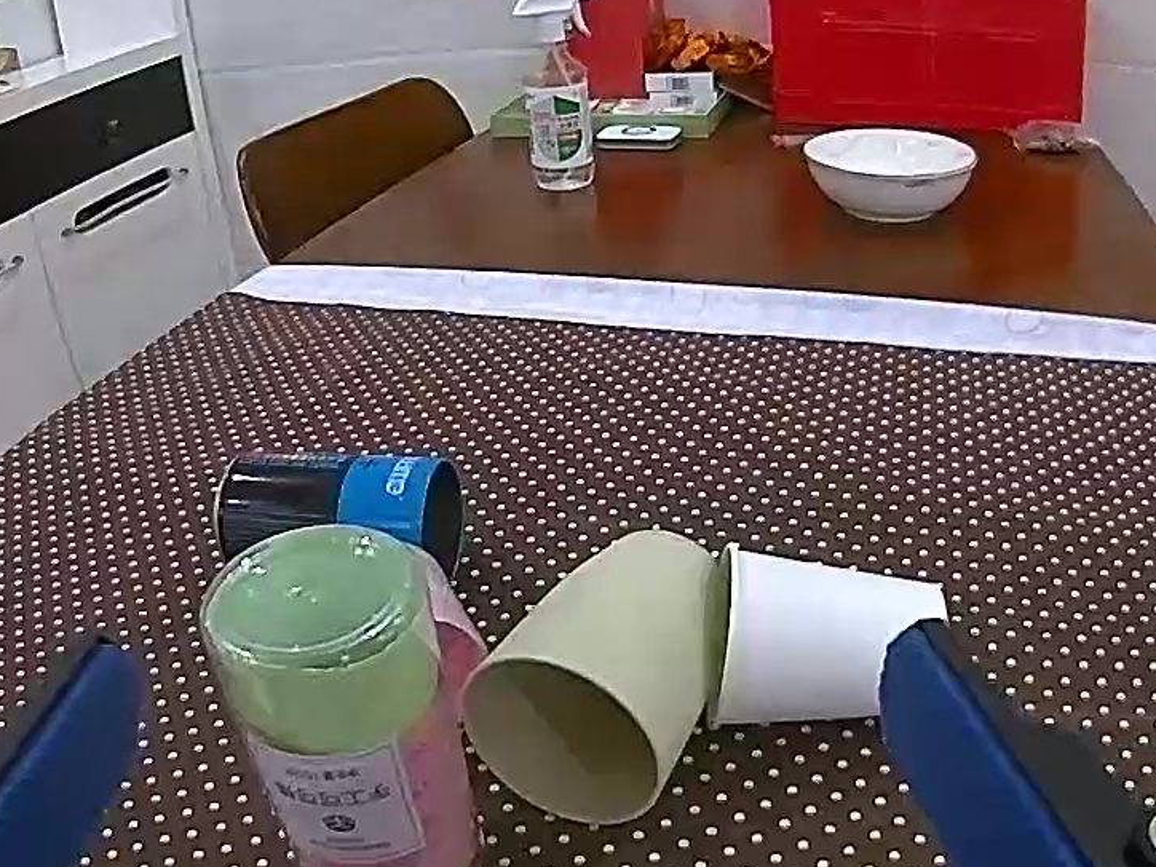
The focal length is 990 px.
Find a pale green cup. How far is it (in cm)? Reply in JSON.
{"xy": [631, 665], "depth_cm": 31.8}
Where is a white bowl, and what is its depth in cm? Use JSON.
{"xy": [870, 189], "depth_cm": 83.6}
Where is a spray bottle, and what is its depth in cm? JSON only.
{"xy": [561, 88], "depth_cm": 99.8}
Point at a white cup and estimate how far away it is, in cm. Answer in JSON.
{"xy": [800, 629], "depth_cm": 34.1}
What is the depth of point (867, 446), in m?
0.54
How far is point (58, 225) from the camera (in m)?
1.49
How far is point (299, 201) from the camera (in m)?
1.10
